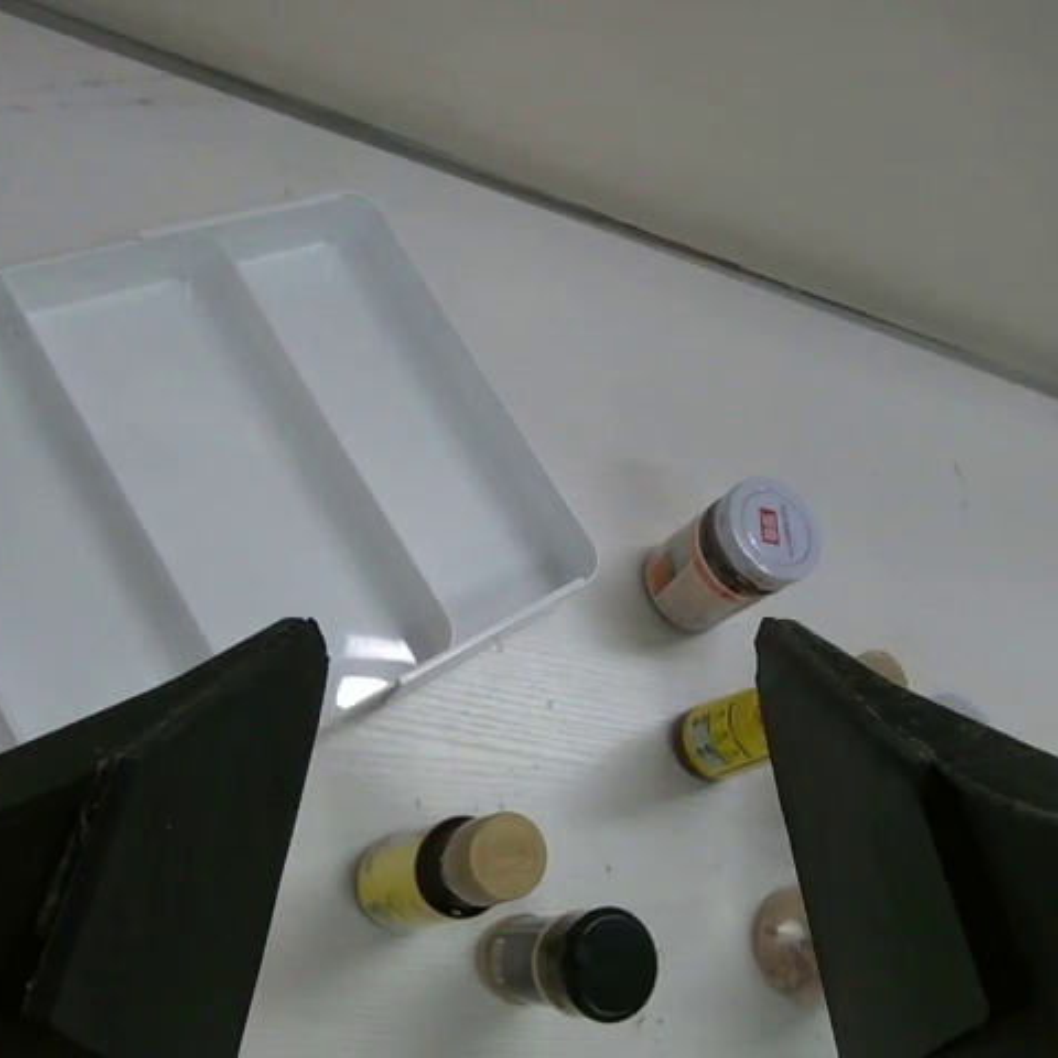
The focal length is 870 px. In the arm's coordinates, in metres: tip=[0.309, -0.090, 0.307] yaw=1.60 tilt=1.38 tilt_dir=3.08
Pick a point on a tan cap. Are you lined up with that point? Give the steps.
Tan cap: at (501, 856)
Going straight down, the gripper lands at: (297, 851)
Gap right in the image: about 0.047 m
Gap up in the image: about -0.016 m
Image right, in the arm's axes = (cos(yaw), sin(yaw)) = (cos(1.60), sin(1.60)) = (-0.029, 1.000)
Image up, in the arm's axes = (-sin(yaw), cos(yaw)) = (-1.000, -0.029)
Move = gap right * image right + gap up * image up = 0.047 * (-0.029, 1.000) + (-0.016) * (-1.000, -0.029) = (0.015, 0.047) m
New position = tip + move = (0.309, -0.090) + (0.015, 0.047) = (0.324, -0.043) m
Distance to move = sqrt(0.015^2 + 0.047^2) = 0.049 m
Lined up (within 0.02 m)? 0.049 >= 0.02, so no
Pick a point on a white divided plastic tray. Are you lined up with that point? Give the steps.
White divided plastic tray: at (126, 486)
Going straight down, the gripper lands at: (297, 851)
Gap right in the image: about -0.105 m
Gap up in the image: about 0.165 m
Image right, in the arm's axes = (cos(yaw), sin(yaw)) = (cos(1.60), sin(1.60)) = (-0.029, 1.000)
Image up, in the arm's axes = (-sin(yaw), cos(yaw)) = (-1.000, -0.029)
Move = gap right * image right + gap up * image up = -0.105 * (-0.029, 1.000) + 0.165 * (-1.000, -0.029) = (-0.162, -0.110) m
New position = tip + move = (0.309, -0.090) + (-0.162, -0.110) = (0.147, -0.200) m
Distance to move = sqrt((-0.162)^2 + (-0.110)^2) = 0.196 m
Lined up (within 0.02 m)? 0.196 >= 0.02, so no
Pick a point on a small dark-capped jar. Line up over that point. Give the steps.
Small dark-capped jar: at (574, 964)
Going straight down, the gripper lands at: (297, 851)
Gap right in the image: about 0.094 m
Gap up in the image: about -0.048 m
Image right, in the arm's axes = (cos(yaw), sin(yaw)) = (cos(1.60), sin(1.60)) = (-0.029, 1.000)
Image up, in the arm's axes = (-sin(yaw), cos(yaw)) = (-1.000, -0.029)
Move = gap right * image right + gap up * image up = 0.094 * (-0.029, 1.000) + (-0.048) * (-1.000, -0.029) = (0.045, 0.095) m
New position = tip + move = (0.309, -0.090) + (0.045, 0.095) = (0.354, 0.005) m
Distance to move = sqrt(0.045^2 + 0.095^2) = 0.105 m
Lined up to begin with (within 0.02 m)? 0.105 >= 0.02, so no
